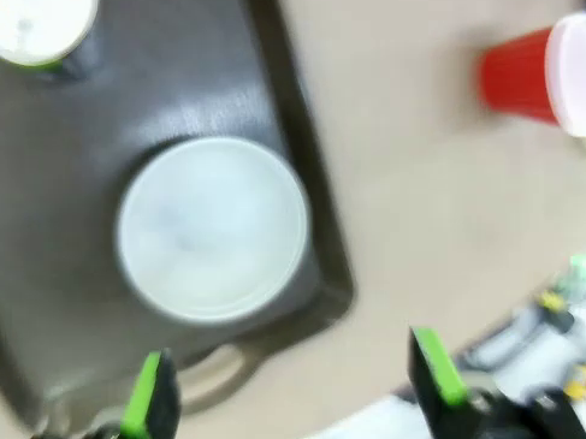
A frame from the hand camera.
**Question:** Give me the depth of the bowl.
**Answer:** About 0.298m.

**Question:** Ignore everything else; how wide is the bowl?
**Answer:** About 0.137m.

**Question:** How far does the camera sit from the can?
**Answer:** About 0.130m.

